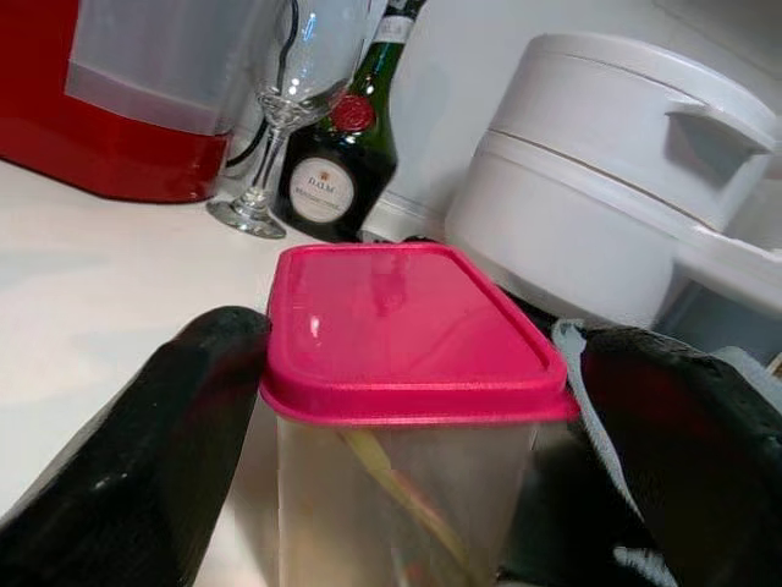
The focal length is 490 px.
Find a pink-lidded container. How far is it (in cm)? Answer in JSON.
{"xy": [411, 385], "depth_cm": 9.4}
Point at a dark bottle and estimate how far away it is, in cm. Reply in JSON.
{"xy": [340, 159], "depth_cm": 41.7}
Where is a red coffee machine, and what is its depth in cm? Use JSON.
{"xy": [124, 94], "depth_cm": 30.1}
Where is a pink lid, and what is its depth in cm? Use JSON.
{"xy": [395, 335], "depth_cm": 11.4}
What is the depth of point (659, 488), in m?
0.078
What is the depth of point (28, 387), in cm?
14.6
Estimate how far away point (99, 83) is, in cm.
29.5
